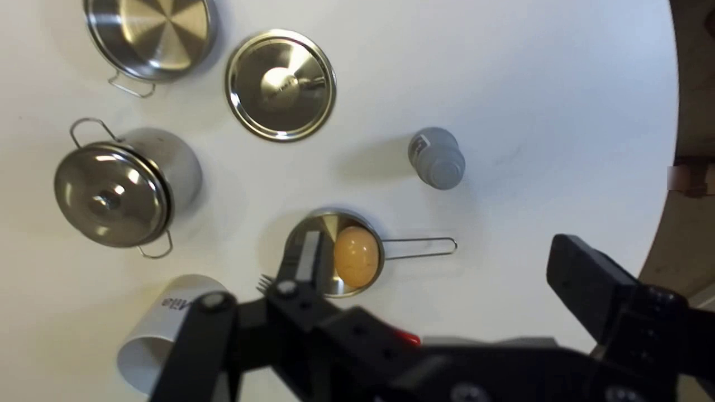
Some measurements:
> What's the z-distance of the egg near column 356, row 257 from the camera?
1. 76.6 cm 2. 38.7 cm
2. 38.7 cm
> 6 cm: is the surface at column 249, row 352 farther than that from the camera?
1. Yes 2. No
1. Yes
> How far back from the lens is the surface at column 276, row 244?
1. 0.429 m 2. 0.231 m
1. 0.429 m
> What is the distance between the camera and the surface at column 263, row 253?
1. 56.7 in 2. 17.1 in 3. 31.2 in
2. 17.1 in
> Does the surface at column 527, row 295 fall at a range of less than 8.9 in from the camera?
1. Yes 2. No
2. No
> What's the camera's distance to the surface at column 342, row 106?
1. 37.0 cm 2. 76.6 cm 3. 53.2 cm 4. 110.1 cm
1. 37.0 cm
